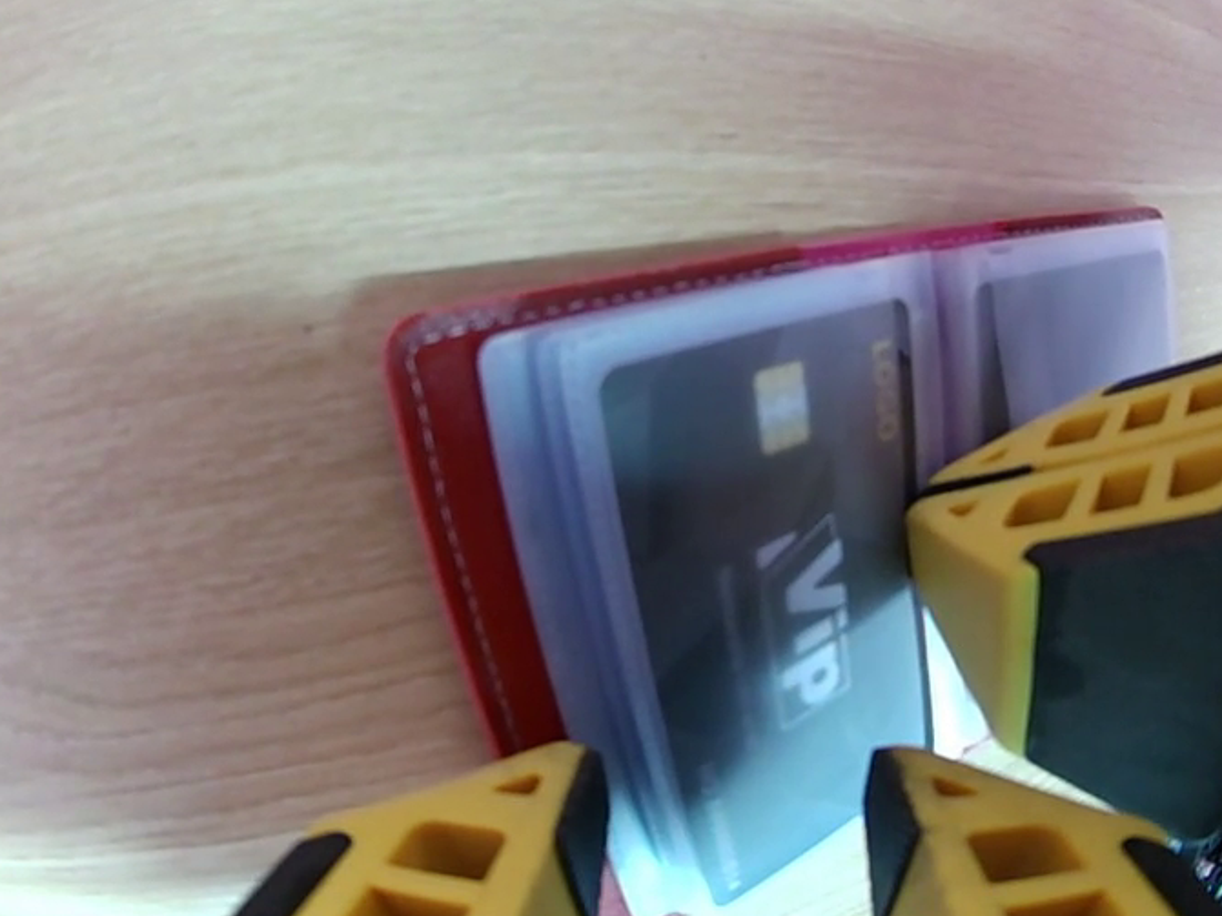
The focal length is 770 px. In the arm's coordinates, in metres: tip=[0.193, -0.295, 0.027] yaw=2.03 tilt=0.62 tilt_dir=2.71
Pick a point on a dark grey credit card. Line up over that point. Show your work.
Dark grey credit card: at (753, 561)
Where the gripper would land: (698, 741)
Offset right in the picture ~ 0.008 m
Offset up in the picture ~ 0.026 m
Picture right, in the arm's axes = (cos(yaw), sin(yaw)) = (cos(2.03), sin(2.03)) = (-0.443, 0.896)
Picture up, in the arm's axes = (-sin(yaw), cos(yaw)) = (-0.896, -0.443)
Move = offset right * picture right + offset up * picture up = 0.008 * (-0.443, 0.896) + 0.026 * (-0.896, -0.443) = (-0.027, -0.004) m
Target = tip + move = (0.193, -0.295) + (-0.027, -0.004) = (0.166, -0.299) m
Length of the move = sqrt((-0.027)**2 + (-0.004)**2) = 0.027 m
Lined up to begin with (within 0.02 m)? 0.027 >= 0.02, so no
